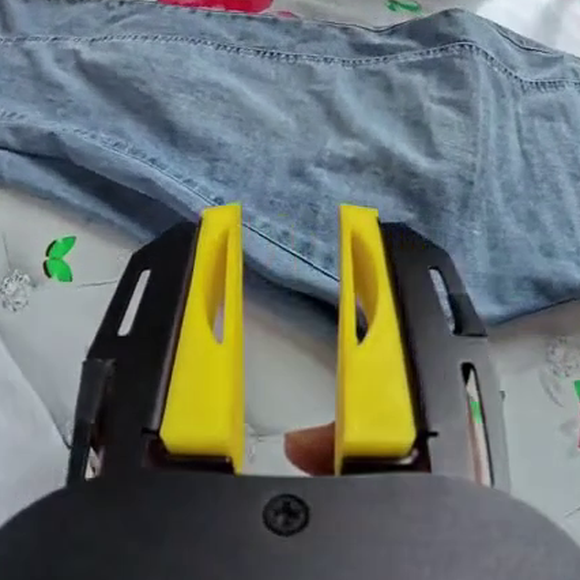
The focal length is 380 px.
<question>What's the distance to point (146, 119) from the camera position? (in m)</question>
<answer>0.276 m</answer>
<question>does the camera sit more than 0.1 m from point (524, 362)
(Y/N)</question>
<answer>Y</answer>
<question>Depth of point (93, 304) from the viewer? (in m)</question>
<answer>0.255 m</answer>
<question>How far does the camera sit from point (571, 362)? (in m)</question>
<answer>0.248 m</answer>
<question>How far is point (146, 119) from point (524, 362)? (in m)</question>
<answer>0.345 m</answer>
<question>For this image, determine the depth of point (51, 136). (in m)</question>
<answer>0.266 m</answer>
